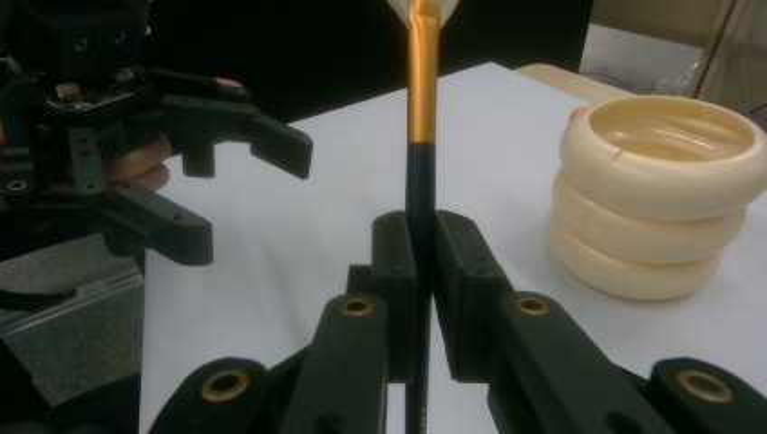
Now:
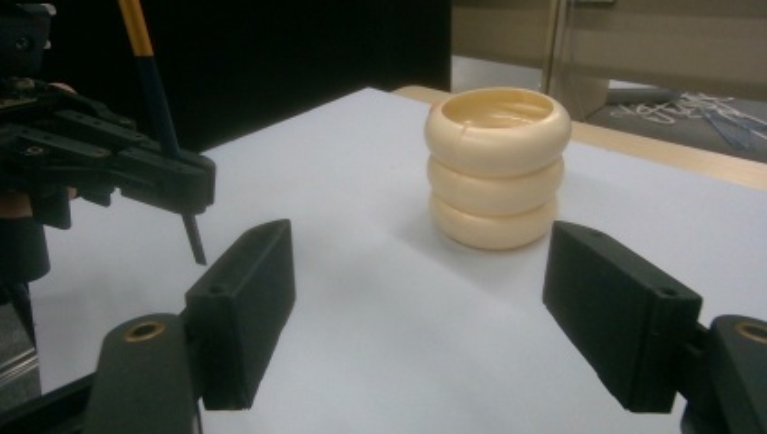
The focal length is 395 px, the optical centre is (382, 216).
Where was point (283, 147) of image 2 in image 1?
[389, 122]
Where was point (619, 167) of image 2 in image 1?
out of view
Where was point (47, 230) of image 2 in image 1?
[167, 179]
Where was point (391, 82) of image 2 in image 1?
[516, 57]
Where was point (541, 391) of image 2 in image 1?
out of view
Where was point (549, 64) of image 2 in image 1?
[714, 42]
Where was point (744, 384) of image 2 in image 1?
on the gripper
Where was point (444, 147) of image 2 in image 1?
[584, 169]
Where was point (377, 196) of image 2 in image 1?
[484, 198]
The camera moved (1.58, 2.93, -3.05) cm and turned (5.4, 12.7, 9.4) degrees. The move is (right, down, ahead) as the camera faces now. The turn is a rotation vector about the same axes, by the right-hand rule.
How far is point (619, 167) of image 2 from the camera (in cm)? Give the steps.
Match in image 1: out of view, so can't triangulate
Depth ≈ 38.2 cm
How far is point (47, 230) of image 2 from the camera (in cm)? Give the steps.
Match in image 1: (167, 179)
Lens distortion: small
Without the rotation = (167, 179) rotated by (-5.4, -12.7, -9.4) degrees = (35, 263)
Shift in y = 263 - 230 = 33 px
Pixels from centre = 263 - 216 = 47 px
Depth = (focal length * move down - pixels from centre * move ahead) / shift = (395 * 2.93 - 47 * (-3.05)) / 33 = (1157.35 - (-143.35)) / 33 = 1300.7 / 33 = 39.4 cm
